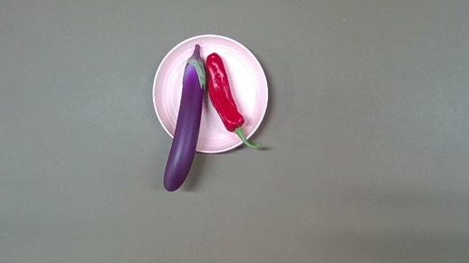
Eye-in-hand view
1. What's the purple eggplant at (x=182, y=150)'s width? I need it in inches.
Around 1.5 inches
